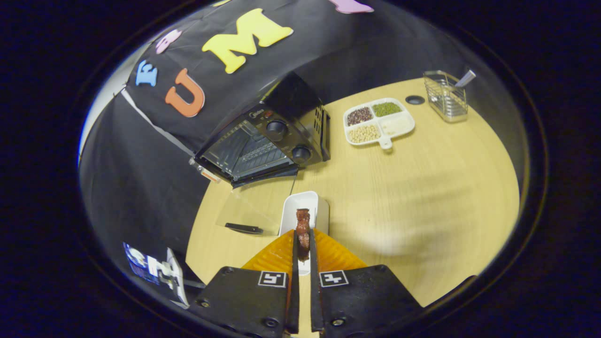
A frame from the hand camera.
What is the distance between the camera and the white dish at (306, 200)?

27.5 centimeters

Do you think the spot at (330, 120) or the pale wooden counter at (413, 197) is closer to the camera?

the pale wooden counter at (413, 197)

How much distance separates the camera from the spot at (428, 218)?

16.0 centimeters

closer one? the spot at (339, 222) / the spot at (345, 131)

the spot at (339, 222)

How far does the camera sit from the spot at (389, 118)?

29.4 centimeters

